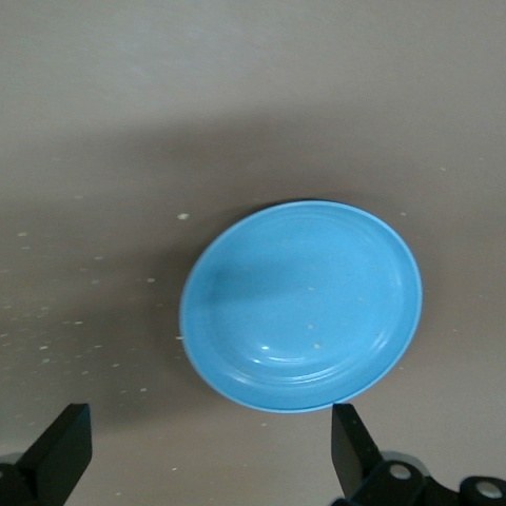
- width of the plate at (x=302, y=300): 20.0 centimeters
- measured depth of the plate at (x=302, y=300): 35.1 centimeters
